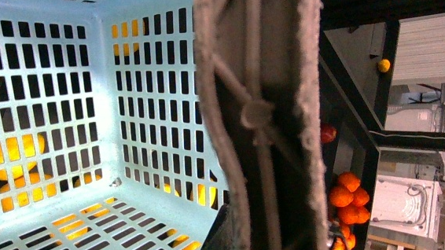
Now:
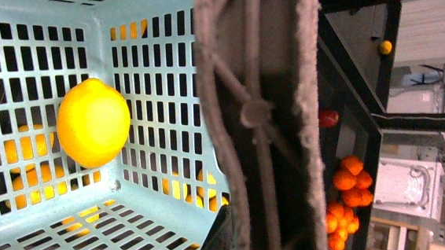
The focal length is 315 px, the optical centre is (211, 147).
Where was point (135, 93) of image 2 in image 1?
moved
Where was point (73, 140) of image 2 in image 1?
moved
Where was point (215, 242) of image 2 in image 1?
on the gripper
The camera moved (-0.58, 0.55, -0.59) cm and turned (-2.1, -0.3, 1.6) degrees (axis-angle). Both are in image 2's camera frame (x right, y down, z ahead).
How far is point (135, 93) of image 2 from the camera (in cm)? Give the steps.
Same point in image 1: it moved, so can't triangulate
Depth ≈ 31.0 cm
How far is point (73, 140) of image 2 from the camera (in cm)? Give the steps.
Same point in image 1: it moved, so can't triangulate
Depth ≈ 27.7 cm
